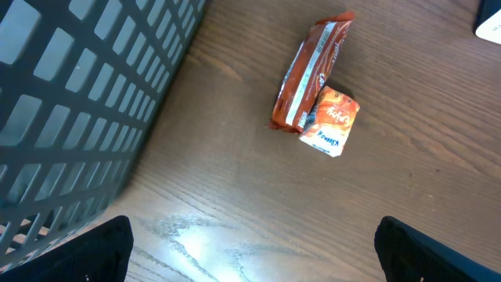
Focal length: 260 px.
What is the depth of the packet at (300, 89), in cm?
33.7
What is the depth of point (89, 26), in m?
0.139
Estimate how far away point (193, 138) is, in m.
0.334
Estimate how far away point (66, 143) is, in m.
0.162
